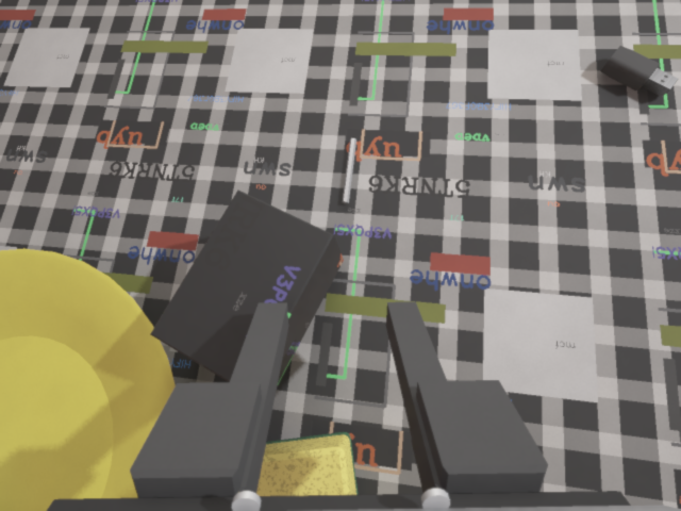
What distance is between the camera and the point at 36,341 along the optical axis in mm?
203

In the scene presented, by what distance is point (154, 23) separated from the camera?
10.13 inches

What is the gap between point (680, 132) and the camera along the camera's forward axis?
20.0cm

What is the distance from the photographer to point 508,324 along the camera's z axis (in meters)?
0.184

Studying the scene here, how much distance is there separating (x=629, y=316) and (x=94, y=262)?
11.11 inches

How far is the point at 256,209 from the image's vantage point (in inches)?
6.45

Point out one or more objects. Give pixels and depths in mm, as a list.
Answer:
- box [245, 277]: 156 mm
- plug [637, 71]: 200 mm

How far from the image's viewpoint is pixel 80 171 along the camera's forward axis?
23.3cm

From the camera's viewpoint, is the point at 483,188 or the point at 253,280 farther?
the point at 483,188

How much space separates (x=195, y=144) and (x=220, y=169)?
2.5 centimetres

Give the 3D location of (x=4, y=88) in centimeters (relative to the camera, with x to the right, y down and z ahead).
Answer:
(-22.8, -11.3, 25.7)

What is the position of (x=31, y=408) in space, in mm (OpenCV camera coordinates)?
(-159, 79, 194)

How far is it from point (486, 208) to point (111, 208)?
0.215m

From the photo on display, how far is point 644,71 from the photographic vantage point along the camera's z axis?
0.199 meters

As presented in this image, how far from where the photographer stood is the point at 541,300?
0.185 meters

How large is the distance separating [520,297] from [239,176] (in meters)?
0.166

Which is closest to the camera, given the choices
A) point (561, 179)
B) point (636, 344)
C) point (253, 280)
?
point (253, 280)

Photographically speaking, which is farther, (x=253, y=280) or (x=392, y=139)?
(x=392, y=139)
